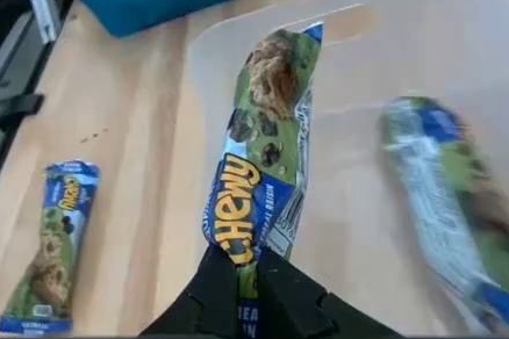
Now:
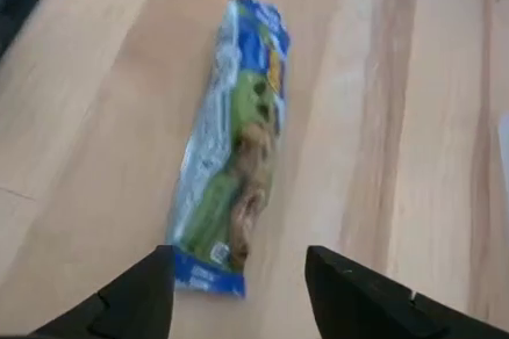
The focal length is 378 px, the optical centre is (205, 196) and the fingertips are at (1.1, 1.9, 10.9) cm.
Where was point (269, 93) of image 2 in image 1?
[57, 213]
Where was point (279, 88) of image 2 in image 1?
[74, 204]
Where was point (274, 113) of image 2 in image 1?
[63, 221]
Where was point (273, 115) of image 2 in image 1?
[62, 223]
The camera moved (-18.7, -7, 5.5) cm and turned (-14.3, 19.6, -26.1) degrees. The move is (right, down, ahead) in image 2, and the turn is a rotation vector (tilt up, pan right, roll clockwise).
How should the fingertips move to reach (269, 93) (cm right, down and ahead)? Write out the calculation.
In image 1: (57, 213)
Lens distortion: small
With the camera's turn undone = (57, 213) rotated by (14.3, -19.6, 26.1) degrees = (-96, -10)
Shift in x = -96 - 269 = -365 px
Pixels from centre = -96 - 205 = -301 px
Depth = (focal length × move right - pixels from centre × move ahead) / shift = (378 × (-18.7) - (-301) × 5.5) / (-365) = (-7068.6 - (-1655.5)) / (-365) = -5413.1 / (-365) = 14.8 cm
Right of the camera = (x - centre x) × depth / focal length = (269 - 205) × 14.8 / 378 = 2.5 cm
Down from the camera = (y - centre y) × depth / focal length = (93 - 196) × 14.8 / 378 = -4.0 cm
From the fingertips = (right, down, depth) - fingertips = (2.5, -4.0, 14.8) - (1.1, 1.9, 10.9) = (1.4, -5.9, 3.9) cm
Between the fingers? no
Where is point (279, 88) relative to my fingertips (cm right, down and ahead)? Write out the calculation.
In image 1: (74, 204)
Lens distortion: small
With the camera's turn undone = (74, 204) rotated by (14.3, -19.6, 26.1) degrees = (-68, -8)
Shift in x = -68 - 279 = -347 px
Pixels from centre = -68 - 205 = -273 px
Depth = (focal length × move right - pixels from centre × move ahead) / shift = (378 × (-18.7) - (-273) × 5.5) / (-347) = (-7068.6 - (-1501.5)) / (-347) = -5567.1 / (-347) = 16.0 cm
Right of the camera = (x - centre x) × depth / focal length = (279 - 205) × 16.0 / 378 = 3.1 cm
Down from the camera = (y - centre y) × depth / focal length = (88 - 196) × 16.0 / 378 = -4.6 cm
From the fingertips = (right, down, depth) - fingertips = (3.1, -4.6, 16.0) - (1.1, 1.9, 10.9) = (2.0, -6.5, 5.1) cm
Between the fingers? no
